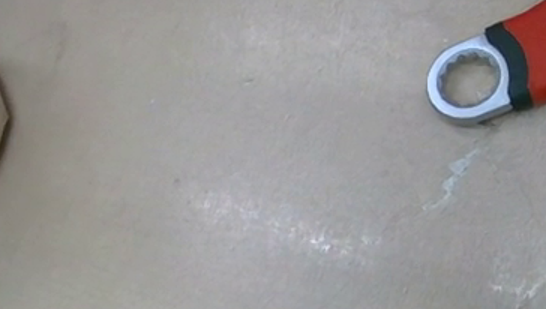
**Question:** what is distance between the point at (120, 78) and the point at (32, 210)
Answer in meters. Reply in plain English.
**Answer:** The real-world distance between the point at (120, 78) and the point at (32, 210) is approximately 0.086 m.

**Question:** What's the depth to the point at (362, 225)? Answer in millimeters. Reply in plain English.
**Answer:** Seen from the camera, the point at (362, 225) lies at a depth of 268 mm.

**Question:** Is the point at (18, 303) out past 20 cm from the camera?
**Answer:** yes

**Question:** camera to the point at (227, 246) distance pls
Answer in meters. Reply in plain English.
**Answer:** From the lens, the point at (227, 246) is about 0.290 m away.

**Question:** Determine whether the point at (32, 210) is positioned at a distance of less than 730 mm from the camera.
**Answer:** yes

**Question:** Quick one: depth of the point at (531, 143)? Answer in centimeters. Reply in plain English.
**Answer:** The camera sees the point at (531, 143) at a depth of 25.0 cm.

